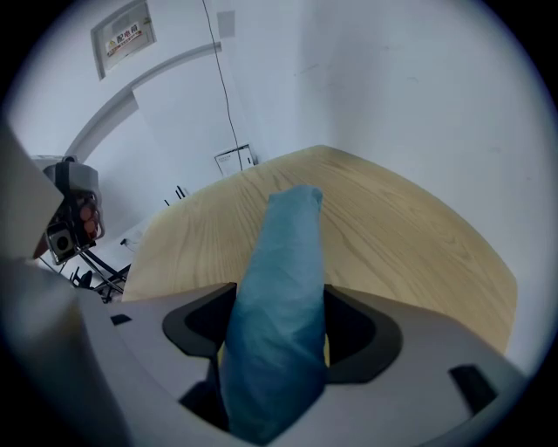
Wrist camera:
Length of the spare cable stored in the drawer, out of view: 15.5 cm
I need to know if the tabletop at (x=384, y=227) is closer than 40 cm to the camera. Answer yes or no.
yes
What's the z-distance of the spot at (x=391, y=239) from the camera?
13.9 cm
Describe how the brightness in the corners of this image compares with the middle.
The corners fade to black, while the middle is clearly brighter.
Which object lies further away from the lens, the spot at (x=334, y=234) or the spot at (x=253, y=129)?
the spot at (x=253, y=129)
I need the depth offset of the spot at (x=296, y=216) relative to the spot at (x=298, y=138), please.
-39.6 cm
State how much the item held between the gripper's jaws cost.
Can't tell from a photo.
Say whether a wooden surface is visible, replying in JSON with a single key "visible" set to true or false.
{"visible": true}
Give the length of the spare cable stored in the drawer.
15.5 cm
